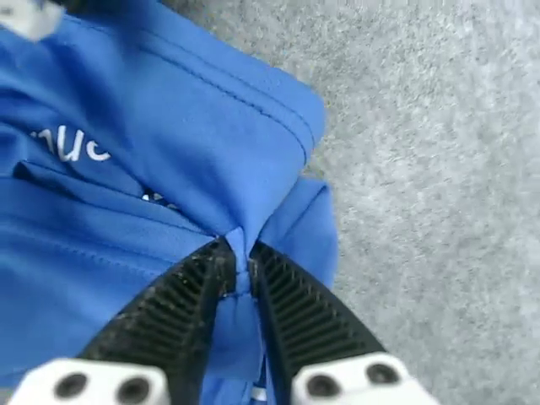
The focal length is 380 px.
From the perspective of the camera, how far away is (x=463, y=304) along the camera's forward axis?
0.186m

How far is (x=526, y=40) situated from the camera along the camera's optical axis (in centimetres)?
16.4

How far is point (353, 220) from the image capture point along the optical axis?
0.175 m

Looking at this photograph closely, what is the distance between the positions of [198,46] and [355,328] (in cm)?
10.0

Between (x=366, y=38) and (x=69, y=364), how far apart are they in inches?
6.09

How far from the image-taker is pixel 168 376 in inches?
3.08

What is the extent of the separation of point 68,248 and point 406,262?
14.3 centimetres

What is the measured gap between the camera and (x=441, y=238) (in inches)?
7.03

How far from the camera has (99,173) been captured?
13.6 cm

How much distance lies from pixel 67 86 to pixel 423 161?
0.475ft

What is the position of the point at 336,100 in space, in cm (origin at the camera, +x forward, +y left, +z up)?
(16.5, -3.1, 4.2)

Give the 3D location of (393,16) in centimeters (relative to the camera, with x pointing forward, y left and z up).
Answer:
(16.0, -5.4, 7.6)

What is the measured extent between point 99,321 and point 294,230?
0.075 meters

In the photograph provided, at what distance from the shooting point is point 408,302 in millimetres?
184

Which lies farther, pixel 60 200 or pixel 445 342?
pixel 445 342

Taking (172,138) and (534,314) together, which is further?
(534,314)

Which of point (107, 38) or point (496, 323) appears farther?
point (496, 323)

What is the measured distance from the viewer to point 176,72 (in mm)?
129

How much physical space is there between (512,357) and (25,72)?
24.7 cm

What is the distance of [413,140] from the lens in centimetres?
17.0

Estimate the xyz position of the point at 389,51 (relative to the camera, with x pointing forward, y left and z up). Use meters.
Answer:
(0.163, -0.053, 0.062)
